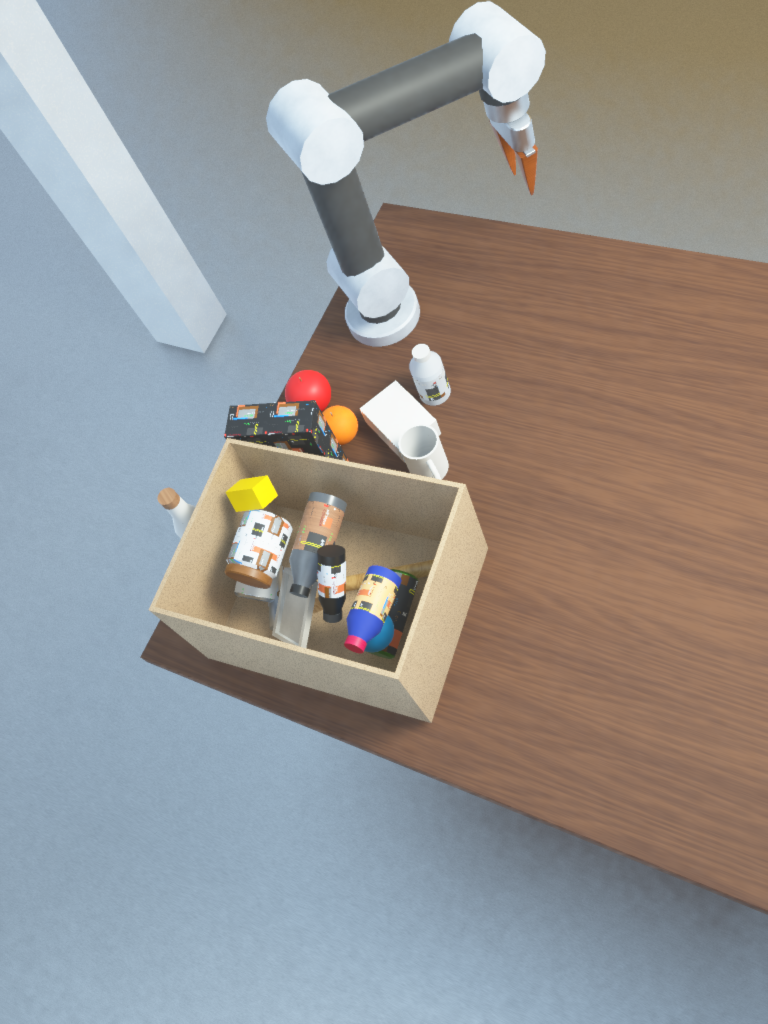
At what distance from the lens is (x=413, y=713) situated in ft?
4.764

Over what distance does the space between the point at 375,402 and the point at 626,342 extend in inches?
17.79

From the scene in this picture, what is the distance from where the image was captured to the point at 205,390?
2.984 m

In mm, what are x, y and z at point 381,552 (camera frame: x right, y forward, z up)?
(-4, 1622, -68)

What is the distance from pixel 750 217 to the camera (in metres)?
2.782

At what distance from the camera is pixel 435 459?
160.6 centimetres

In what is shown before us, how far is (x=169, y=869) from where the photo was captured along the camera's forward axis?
232.9cm

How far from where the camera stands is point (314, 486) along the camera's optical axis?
157.5 centimetres

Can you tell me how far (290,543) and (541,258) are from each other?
0.719 metres

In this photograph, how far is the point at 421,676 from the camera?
4.518 ft

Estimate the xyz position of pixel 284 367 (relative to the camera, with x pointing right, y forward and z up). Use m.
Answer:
(-0.303, 2.949, 0.440)

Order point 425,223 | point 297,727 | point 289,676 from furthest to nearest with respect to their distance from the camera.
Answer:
point 297,727, point 425,223, point 289,676

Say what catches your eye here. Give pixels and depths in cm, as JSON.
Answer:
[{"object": "jar", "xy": [258, 548], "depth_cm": 147.3}, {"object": "tray", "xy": [293, 613], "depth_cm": 154.8}]

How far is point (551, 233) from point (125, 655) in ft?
5.182

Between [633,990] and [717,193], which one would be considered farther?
[717,193]

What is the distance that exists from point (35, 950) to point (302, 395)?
155.1 centimetres

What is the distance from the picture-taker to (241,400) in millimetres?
2932

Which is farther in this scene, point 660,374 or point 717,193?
point 717,193
